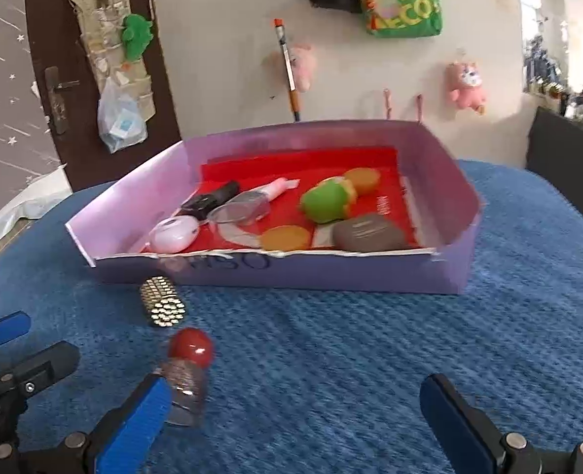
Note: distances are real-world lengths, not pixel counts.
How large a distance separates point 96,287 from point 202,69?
1.396 m

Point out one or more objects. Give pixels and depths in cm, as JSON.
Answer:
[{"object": "brown pebble-like case", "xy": [370, 234], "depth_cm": 21.0}, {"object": "red round cap", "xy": [192, 346], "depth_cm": 14.6}, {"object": "purple box", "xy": [456, 194], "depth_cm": 18.9}, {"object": "gold studded cylinder", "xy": [163, 301], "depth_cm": 18.4}]

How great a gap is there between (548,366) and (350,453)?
0.414 ft

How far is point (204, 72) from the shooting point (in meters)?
1.299

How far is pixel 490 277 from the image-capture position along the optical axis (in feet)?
0.601

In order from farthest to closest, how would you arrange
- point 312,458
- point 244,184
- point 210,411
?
point 244,184 > point 210,411 > point 312,458

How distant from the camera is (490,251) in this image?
0.209 meters

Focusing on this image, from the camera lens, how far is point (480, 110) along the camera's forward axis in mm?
1072

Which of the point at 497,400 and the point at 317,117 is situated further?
the point at 317,117

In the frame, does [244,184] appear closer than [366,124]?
No

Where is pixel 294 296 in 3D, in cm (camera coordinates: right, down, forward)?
(0.2, 3.9, 19.5)

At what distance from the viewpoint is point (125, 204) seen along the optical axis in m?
0.289

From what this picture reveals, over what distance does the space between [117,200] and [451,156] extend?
1.014 ft

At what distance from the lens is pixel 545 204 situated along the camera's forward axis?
0.271 m

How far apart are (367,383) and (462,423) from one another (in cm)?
7.4

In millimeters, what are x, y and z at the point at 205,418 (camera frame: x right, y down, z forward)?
(-44, 90, 128)

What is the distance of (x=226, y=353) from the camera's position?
16.3cm

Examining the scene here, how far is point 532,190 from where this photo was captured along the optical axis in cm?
30.3
